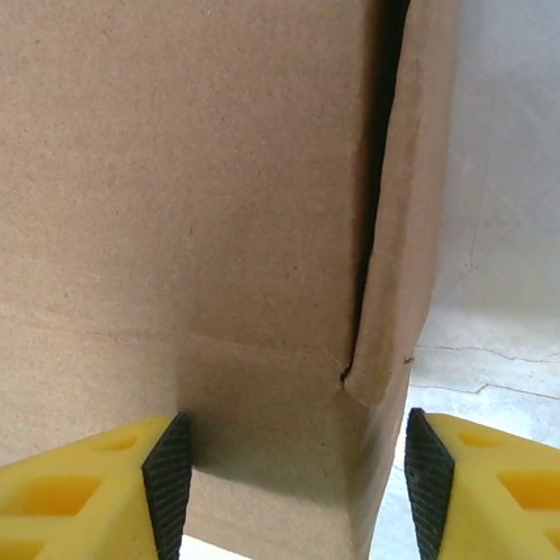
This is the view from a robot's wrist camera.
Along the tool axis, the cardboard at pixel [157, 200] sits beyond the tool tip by 10 mm.
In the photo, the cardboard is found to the left of the gripper.
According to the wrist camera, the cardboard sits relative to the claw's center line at 42 mm up.
